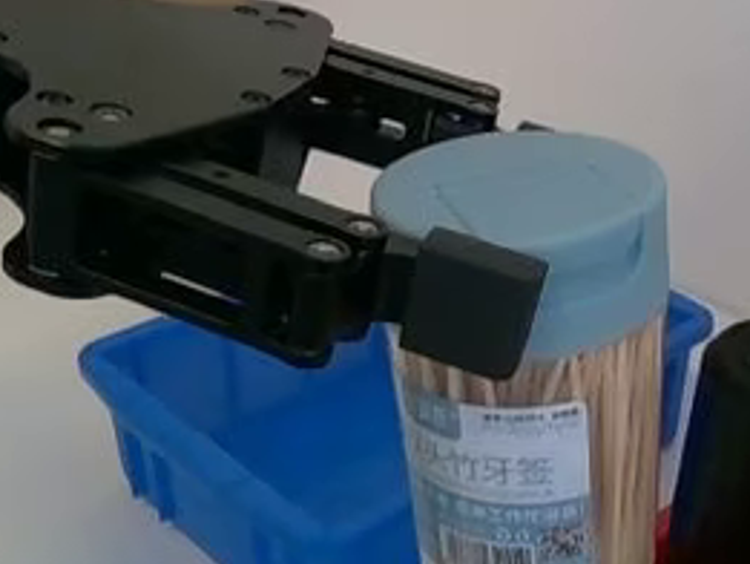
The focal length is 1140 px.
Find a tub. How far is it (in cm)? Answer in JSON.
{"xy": [533, 392], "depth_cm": 18.0}
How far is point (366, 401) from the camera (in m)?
0.59
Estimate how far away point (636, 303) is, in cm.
18.1
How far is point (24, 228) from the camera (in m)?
0.17
